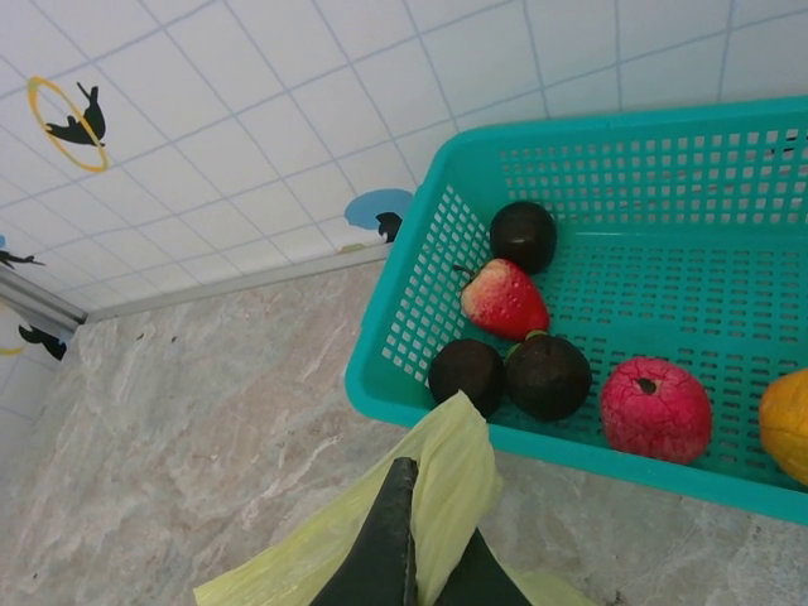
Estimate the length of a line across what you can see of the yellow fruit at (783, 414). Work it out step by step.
True size ≈ 5.2 cm
Edges: (783, 376), (783, 470)
Size in pixels = 470 - 376 = 94 px
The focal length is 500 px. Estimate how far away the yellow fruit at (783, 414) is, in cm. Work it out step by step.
Distance = focal length × true size / size in pixels = 500 × 5.2 / 94 = 27.7 cm
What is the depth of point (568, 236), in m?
0.45
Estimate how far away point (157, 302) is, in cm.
70.7
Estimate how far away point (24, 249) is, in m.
0.65
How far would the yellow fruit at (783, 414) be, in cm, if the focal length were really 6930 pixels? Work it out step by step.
Distance = focal length × true size / size in pixels = 6930 × 5.2 / 94 = 383.4 cm
